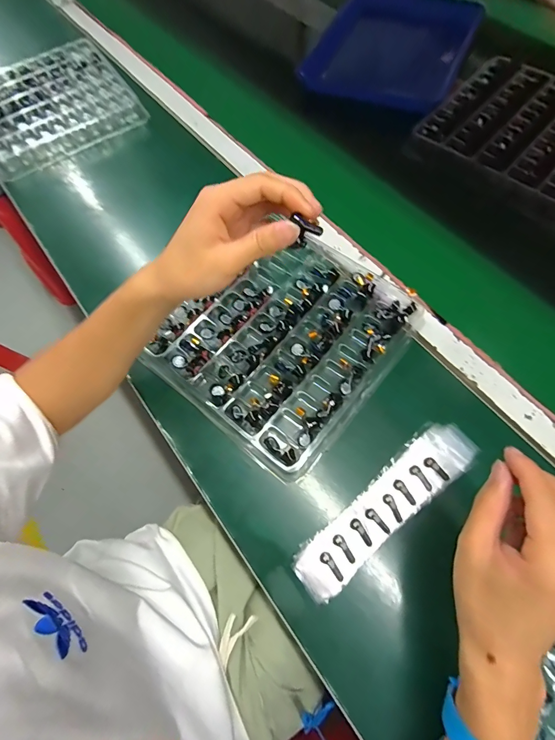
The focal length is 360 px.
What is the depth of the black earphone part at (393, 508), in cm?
34.8
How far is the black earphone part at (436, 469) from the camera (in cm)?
35.8
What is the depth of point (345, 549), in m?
0.331
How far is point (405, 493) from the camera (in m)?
0.352
